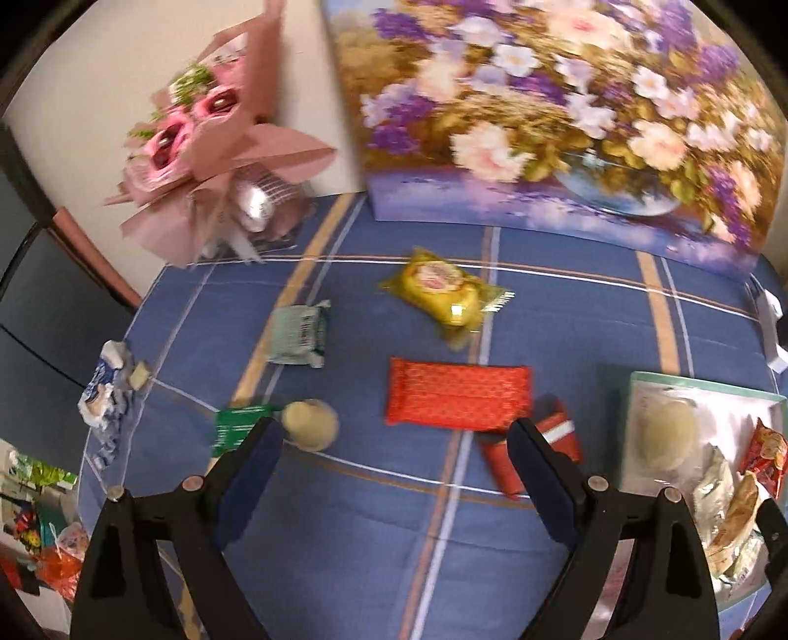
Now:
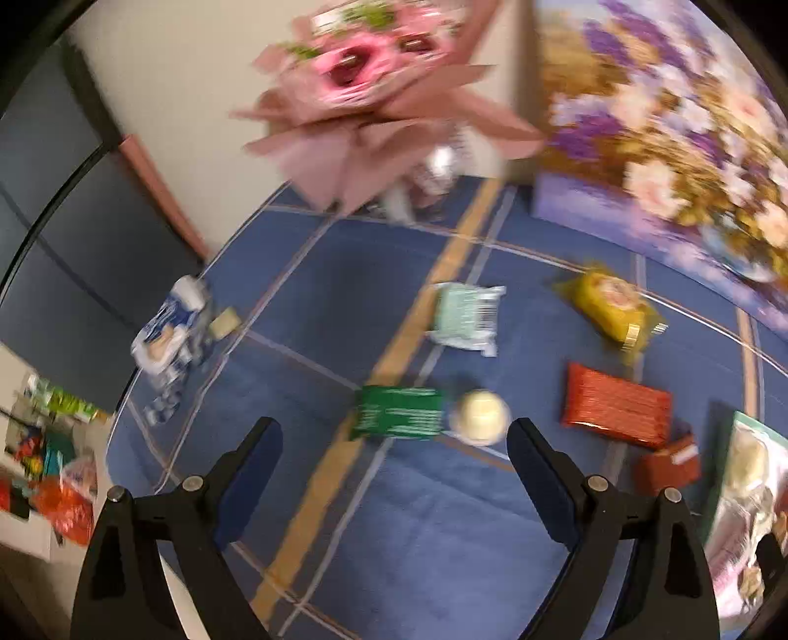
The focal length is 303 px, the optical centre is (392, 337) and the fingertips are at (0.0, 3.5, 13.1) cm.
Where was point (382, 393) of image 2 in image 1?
[230, 413]
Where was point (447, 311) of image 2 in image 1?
[277, 334]
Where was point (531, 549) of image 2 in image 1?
[376, 548]
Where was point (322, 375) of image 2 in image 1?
[201, 407]
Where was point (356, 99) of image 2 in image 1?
[169, 176]
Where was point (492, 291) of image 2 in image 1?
[315, 307]
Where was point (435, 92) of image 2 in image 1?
[221, 149]
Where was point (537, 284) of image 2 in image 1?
[370, 287]
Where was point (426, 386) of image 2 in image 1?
[268, 403]
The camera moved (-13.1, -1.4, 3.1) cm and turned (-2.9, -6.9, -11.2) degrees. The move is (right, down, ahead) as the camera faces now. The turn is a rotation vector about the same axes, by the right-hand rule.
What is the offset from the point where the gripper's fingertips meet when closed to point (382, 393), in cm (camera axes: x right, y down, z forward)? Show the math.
Same point in image 1: (230, 413)
Lens distortion: too large to triangulate
Depth: about 25.4 cm
Right of the camera = (x - centre x) * depth / focal length = (382 - 392) * 25.4 / 303 = -0.8 cm
Down from the camera = (y - centre y) * depth / focal length = (393 - 337) * 25.4 / 303 = 4.7 cm
Offset = (right, down, depth) - fingertips = (-0.8, 4.7, 25.4) - (0.0, 3.5, 13.1) = (-0.8, 1.2, 12.3) cm
Between the fingers? no
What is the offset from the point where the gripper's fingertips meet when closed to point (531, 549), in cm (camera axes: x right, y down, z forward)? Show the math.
Same point in image 1: (376, 548)
Lens distortion: too large to triangulate
Depth: about 17.9 cm
Right of the camera: about 11.1 cm
Down from the camera: about 16.9 cm
Offset = (right, down, depth) - fingertips = (11.1, 16.9, 17.9) - (0.0, 3.5, 13.1) = (11.1, 13.4, 4.8) cm
Between the fingers? no
